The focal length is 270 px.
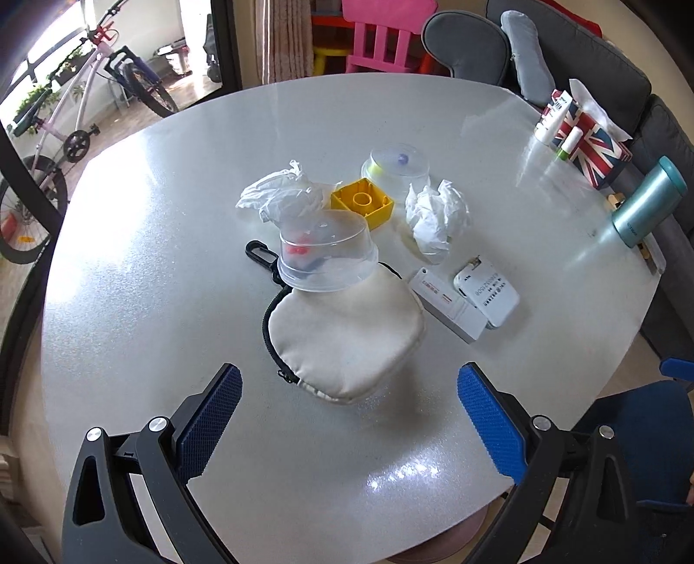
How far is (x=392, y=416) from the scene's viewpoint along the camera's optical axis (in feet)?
0.46

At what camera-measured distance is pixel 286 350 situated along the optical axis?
135mm

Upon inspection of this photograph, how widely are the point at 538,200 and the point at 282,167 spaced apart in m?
0.27

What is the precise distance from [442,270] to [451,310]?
35 millimetres

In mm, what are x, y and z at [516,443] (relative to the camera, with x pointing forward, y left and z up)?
(60, -50, -45)

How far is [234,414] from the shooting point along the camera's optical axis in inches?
5.23

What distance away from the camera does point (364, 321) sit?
14.3 centimetres

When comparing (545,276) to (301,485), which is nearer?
(301,485)

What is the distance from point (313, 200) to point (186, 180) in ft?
0.49

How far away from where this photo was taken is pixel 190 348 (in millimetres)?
146

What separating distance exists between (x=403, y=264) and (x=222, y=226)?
0.14 metres

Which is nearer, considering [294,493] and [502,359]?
[294,493]

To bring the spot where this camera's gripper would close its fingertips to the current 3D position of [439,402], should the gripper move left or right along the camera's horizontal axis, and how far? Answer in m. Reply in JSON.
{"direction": "right", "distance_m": 0.054}

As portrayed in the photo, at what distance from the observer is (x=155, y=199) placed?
195mm

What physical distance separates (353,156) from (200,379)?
222mm

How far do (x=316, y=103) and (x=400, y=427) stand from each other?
0.35 metres

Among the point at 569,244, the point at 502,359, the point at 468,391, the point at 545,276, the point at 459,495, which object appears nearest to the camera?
the point at 468,391

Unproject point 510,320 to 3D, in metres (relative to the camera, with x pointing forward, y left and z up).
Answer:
(0.169, -0.117, -0.019)

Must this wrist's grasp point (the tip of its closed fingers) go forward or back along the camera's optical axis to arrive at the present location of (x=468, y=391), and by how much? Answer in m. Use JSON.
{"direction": "back", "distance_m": 0.032}

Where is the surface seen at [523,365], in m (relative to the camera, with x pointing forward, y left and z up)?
(0.156, -0.123, -0.051)

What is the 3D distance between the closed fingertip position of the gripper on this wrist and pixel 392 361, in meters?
0.02

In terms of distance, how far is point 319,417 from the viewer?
0.14m

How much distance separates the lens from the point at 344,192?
0.18 metres

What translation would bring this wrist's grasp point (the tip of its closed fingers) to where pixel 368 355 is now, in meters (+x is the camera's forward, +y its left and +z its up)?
(0.005, -0.010, 0.003)

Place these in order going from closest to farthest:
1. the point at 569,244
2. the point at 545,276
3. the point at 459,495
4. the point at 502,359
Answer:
1. the point at 459,495
2. the point at 502,359
3. the point at 545,276
4. the point at 569,244

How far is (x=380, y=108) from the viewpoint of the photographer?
27.5 centimetres

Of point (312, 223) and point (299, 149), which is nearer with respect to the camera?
point (312, 223)
